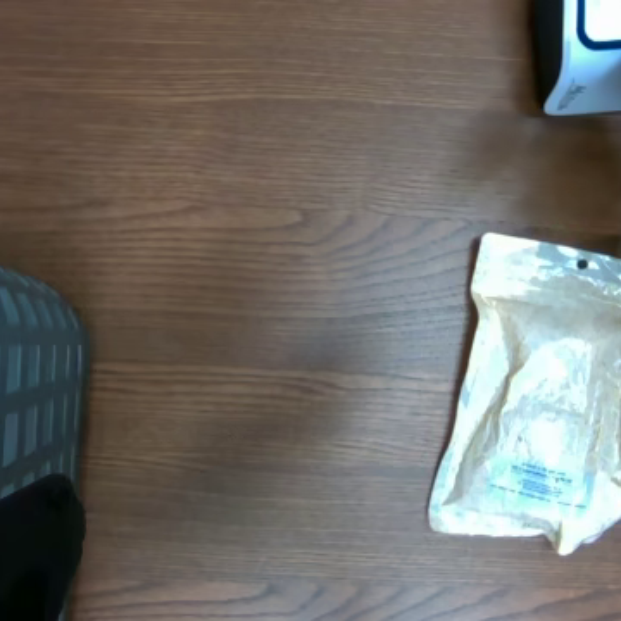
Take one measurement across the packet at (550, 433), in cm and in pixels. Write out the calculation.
True size ≈ 21.7 cm
Endpoints: (530, 535), (586, 253)
Size in the image = √((586 - 530)² + (535 - 253)²) = 288 px
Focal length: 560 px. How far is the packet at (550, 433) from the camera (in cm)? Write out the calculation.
Depth = focal length · true size / size in the image = 560 · 21.7 / 288 = 42.2 cm
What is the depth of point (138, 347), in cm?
42.0
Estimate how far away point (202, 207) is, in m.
0.427
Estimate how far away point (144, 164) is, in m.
0.425
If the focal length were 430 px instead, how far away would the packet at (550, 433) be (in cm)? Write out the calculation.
Depth = focal length · true size / size in the image = 430 · 21.7 / 288 = 32.4 cm
